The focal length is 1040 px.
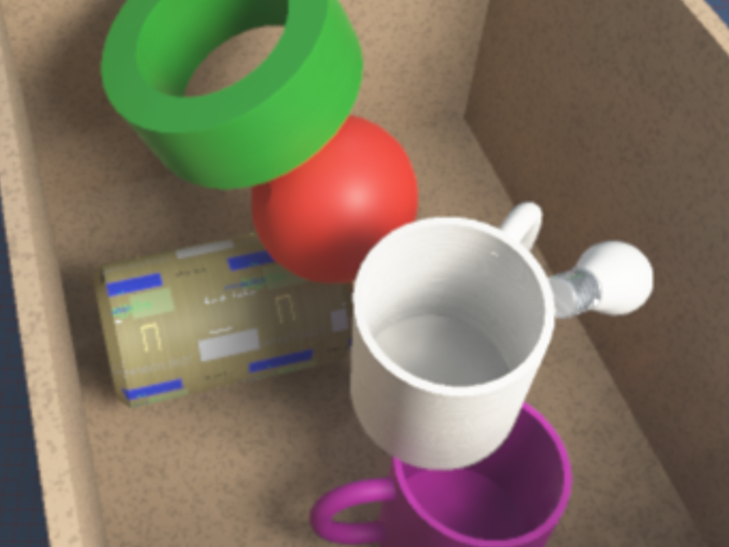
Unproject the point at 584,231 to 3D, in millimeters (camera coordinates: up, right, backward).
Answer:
(24, 118, -586)

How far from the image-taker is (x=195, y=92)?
0.608 m

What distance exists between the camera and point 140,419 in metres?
0.554

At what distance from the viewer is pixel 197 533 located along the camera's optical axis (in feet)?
1.707

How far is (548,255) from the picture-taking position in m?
0.636

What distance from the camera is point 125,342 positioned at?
1.648 feet

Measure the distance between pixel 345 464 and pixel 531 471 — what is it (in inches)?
3.76

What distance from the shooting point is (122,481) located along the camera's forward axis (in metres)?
0.532

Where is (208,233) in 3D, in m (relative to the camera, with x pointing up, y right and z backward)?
(0.024, -0.097, -0.633)

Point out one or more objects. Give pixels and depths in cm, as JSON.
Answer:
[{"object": "mug", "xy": [467, 507], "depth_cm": 53.9}, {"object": "jar", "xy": [214, 319], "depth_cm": 51.4}]

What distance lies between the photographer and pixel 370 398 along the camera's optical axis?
43.3 cm

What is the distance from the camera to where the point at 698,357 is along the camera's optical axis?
511mm
